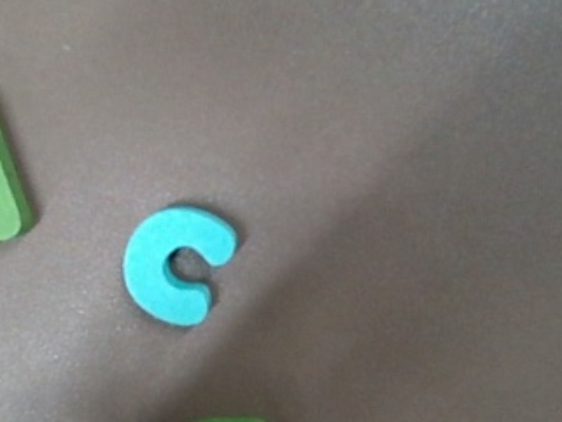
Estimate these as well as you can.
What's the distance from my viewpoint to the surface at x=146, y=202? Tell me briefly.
That's 151 millimetres.
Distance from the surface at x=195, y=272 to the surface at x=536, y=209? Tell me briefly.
77 millimetres or so.
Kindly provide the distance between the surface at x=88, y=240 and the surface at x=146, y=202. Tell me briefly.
It's about 16 millimetres.
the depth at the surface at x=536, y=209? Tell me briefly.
151 millimetres, roughly.
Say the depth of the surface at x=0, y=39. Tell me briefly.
Its depth is about 149 millimetres.
